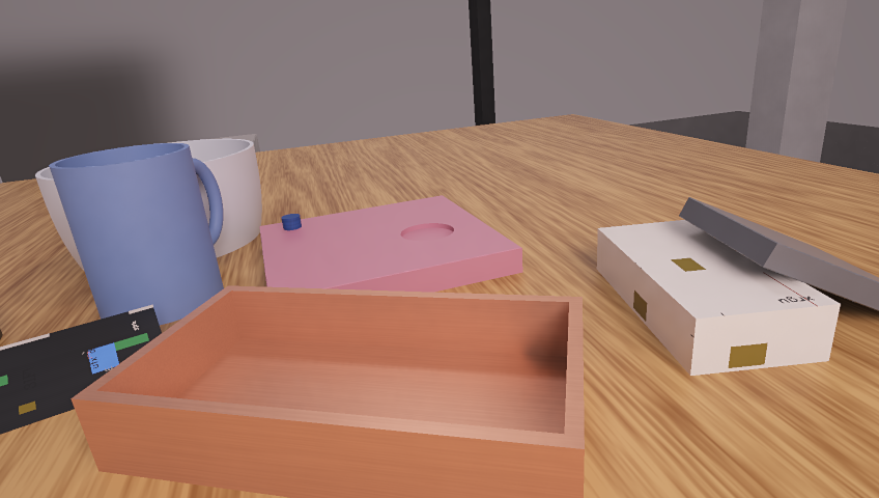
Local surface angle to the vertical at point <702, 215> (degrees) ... 26
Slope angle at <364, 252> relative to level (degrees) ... 0
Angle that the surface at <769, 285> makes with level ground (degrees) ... 0
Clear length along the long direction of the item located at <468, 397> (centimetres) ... 18
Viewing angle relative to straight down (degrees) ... 69
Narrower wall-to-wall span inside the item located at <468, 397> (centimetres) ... 9
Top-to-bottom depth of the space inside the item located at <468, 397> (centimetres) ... 3
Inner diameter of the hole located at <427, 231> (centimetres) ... 4
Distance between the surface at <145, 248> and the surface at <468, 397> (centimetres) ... 22
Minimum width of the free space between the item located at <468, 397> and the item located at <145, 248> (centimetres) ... 6
